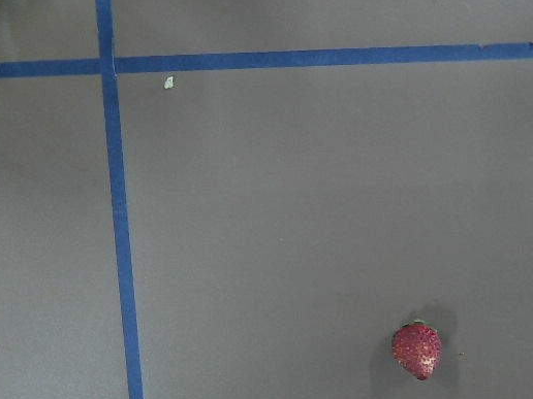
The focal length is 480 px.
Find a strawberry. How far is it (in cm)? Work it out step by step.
Location: (415, 342)
Endpoints: (397, 331), (436, 362)
Span in pixels = √((436 − 397)² + (362 − 331)²) = 50 px
Physical span ≈ 3.1 cm
Depth = focal length × physical span / span in pixels = 480 × 3.1 / 50 = 29.8 cm
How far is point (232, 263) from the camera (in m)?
0.317
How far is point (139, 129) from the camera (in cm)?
30.7
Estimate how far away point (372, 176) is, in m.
0.308
